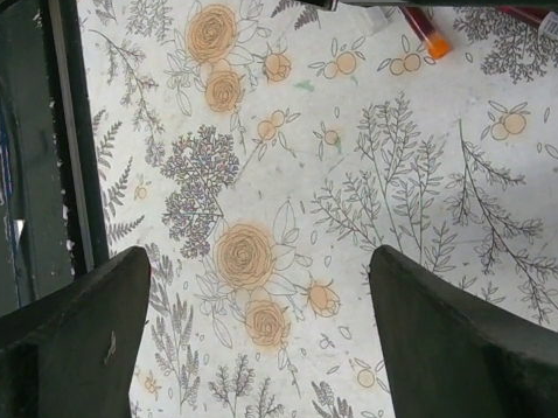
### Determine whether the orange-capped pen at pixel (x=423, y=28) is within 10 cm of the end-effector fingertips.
no

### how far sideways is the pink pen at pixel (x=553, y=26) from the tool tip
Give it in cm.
13.5 cm right

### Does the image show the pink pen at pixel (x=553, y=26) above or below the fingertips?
above

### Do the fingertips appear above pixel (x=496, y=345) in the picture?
yes

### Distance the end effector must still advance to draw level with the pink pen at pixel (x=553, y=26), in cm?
about 12.6 cm

